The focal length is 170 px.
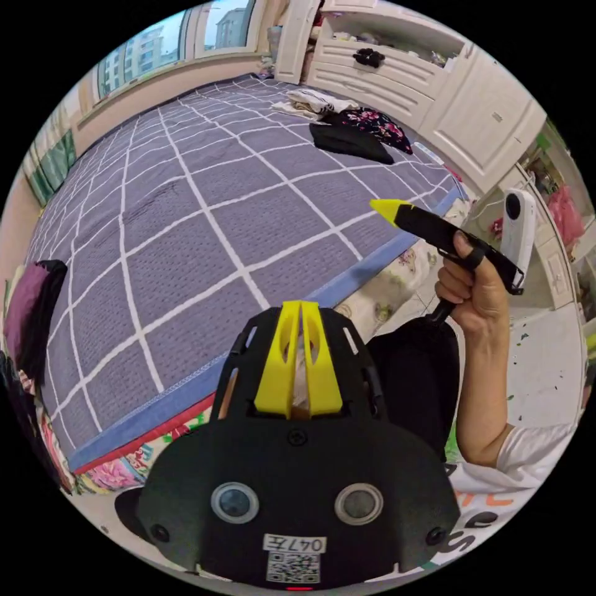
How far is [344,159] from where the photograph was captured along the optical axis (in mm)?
387

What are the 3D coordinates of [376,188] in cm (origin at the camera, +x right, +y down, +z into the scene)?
(19.6, -28.7, 36.4)

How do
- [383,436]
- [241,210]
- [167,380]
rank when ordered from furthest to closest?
[241,210] > [167,380] > [383,436]

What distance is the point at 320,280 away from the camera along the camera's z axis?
25.5cm

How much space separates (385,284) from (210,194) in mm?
372

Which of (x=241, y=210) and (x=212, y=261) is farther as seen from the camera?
(x=241, y=210)

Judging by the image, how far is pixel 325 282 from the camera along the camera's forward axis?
10.04 inches

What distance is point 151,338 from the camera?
18.4cm

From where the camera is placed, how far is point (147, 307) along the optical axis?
19.6 centimetres

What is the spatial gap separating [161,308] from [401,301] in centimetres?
39.2

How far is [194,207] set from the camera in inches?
10.39

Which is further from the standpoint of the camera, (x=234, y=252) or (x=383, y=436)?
(x=234, y=252)

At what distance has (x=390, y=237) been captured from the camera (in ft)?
1.025

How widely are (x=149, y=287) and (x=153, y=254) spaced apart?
6.2 cm

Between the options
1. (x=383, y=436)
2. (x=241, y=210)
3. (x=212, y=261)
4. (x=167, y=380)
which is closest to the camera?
(x=383, y=436)

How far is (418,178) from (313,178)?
42.7cm

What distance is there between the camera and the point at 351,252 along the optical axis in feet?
0.925

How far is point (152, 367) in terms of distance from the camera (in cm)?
17.0

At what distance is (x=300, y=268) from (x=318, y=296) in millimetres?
50

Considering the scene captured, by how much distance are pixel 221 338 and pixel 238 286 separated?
7.3cm

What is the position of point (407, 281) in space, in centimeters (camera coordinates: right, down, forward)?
(21.1, -3.9, 30.2)

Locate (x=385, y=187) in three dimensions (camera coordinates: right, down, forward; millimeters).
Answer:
(228, -302, 374)

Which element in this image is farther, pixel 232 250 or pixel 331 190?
pixel 331 190
